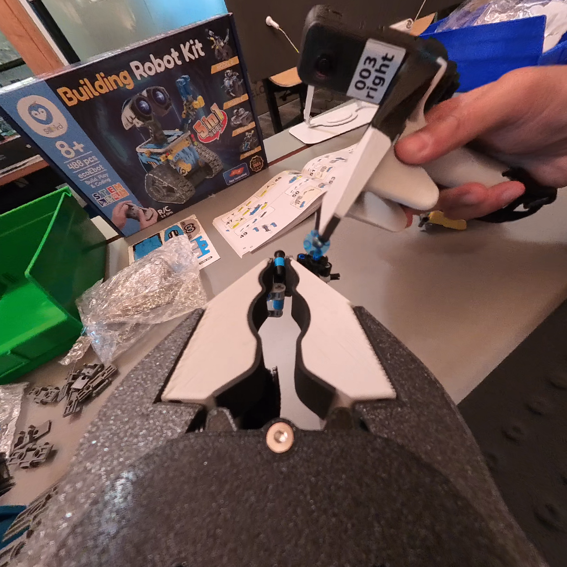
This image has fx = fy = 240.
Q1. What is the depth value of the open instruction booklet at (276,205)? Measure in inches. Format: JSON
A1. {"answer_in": 14.5}

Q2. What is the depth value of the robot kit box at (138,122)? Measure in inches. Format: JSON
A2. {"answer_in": 14.0}

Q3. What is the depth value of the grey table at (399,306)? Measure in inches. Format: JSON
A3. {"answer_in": 8.6}

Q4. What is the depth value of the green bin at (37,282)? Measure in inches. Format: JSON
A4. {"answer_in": 8.9}

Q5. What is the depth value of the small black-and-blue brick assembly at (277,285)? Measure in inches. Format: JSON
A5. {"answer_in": 5.5}

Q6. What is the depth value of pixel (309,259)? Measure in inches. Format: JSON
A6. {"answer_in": 6.1}

